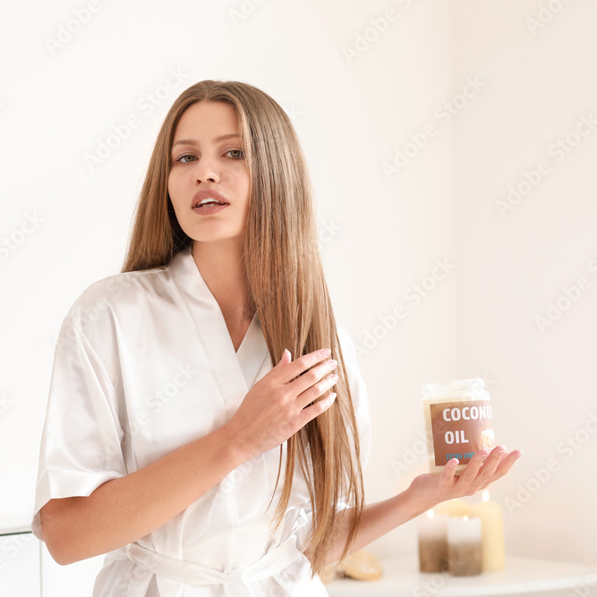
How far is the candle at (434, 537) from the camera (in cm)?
342.0
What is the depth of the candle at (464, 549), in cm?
338.1
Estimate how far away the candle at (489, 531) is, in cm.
341.9
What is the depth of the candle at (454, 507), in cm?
341.0
